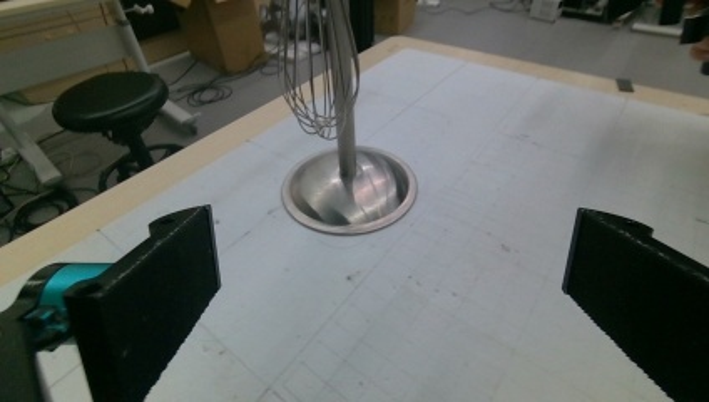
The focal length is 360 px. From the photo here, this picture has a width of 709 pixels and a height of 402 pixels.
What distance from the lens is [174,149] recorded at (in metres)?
1.367

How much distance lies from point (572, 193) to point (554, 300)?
14.7 cm

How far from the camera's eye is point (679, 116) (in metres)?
0.492

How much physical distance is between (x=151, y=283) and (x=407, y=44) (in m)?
0.788

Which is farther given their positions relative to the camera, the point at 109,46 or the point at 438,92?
the point at 109,46

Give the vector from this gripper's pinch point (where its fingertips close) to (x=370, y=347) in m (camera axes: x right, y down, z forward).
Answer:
(0.002, 0.101, 0.155)

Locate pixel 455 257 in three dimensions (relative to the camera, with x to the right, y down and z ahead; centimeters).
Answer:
(9.1, 5.0, 32.8)

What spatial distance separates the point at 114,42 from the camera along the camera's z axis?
1.622 metres

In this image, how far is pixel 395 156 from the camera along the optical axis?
438 millimetres

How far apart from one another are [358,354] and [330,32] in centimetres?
25.0

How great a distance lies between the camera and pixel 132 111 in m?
1.018

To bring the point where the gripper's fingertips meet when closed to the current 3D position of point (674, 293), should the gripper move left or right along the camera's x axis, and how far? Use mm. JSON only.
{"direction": "right", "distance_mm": 47}

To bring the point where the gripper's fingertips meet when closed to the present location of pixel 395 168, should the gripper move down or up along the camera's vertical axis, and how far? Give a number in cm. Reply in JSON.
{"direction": "up", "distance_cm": 4.5}

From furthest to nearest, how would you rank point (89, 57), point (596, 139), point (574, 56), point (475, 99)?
point (574, 56), point (89, 57), point (475, 99), point (596, 139)

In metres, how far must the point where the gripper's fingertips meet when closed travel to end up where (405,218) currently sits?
0.256

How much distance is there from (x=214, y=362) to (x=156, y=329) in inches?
8.95

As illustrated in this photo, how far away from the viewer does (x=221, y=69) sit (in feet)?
7.190

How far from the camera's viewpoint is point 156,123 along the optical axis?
5.847ft

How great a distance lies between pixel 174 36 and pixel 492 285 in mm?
2709

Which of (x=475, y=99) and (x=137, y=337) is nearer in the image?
(x=137, y=337)

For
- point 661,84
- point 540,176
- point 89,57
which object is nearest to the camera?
point 540,176

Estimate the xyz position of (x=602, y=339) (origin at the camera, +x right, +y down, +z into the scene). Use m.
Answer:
(0.184, 0.102, 0.266)

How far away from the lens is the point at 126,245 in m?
0.352

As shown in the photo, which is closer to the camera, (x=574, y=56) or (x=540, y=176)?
(x=540, y=176)

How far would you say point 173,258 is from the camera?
0.074 metres

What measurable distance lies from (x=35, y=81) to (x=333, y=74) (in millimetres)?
1797

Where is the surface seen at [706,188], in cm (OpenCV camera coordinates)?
(37.4, -1.4, 38.3)
